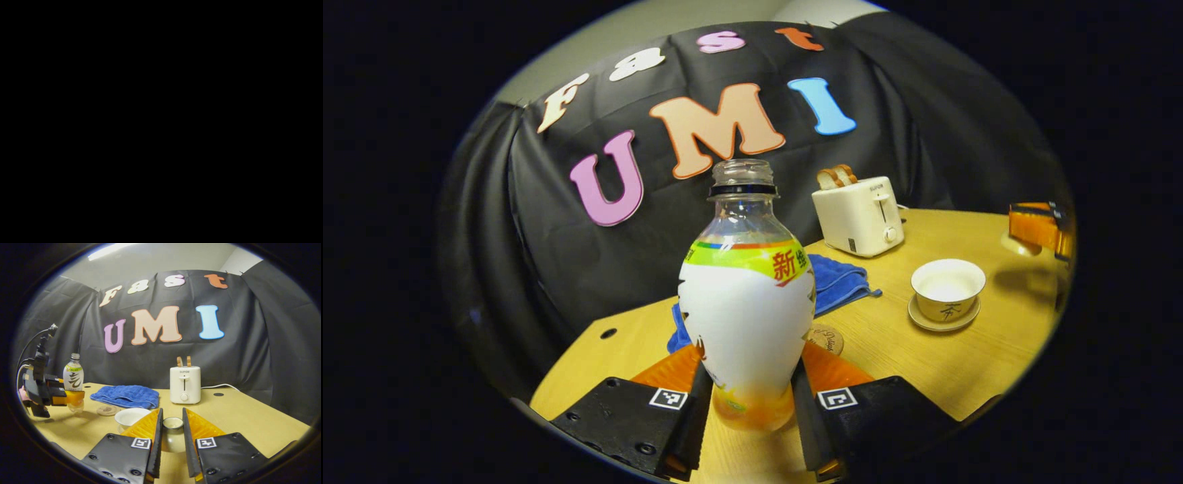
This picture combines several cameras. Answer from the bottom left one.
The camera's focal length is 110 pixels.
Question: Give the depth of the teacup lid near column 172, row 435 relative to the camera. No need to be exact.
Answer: 9 centimeters

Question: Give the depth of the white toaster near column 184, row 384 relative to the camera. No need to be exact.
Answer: 44 centimeters

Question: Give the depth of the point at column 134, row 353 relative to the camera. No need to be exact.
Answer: 88 centimeters

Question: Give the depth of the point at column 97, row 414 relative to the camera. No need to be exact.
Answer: 30 centimeters

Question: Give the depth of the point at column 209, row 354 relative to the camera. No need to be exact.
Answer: 73 centimeters

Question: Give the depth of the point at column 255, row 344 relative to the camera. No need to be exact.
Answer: 59 centimeters

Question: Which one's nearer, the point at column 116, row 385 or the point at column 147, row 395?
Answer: the point at column 147, row 395

